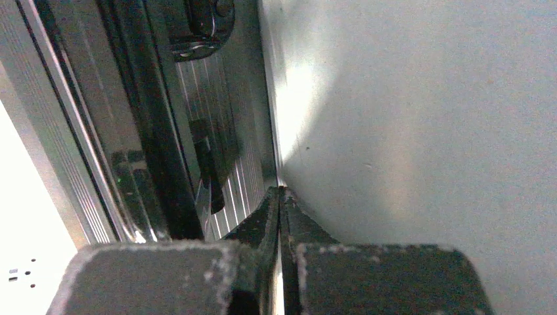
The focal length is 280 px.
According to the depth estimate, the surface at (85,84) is 7.7 cm from the camera.
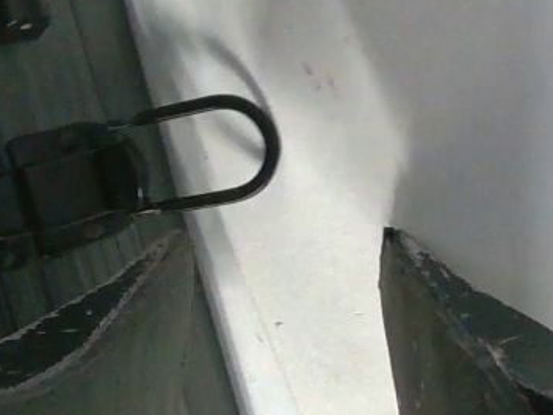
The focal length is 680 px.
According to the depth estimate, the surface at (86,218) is 18.3 cm from the camera.
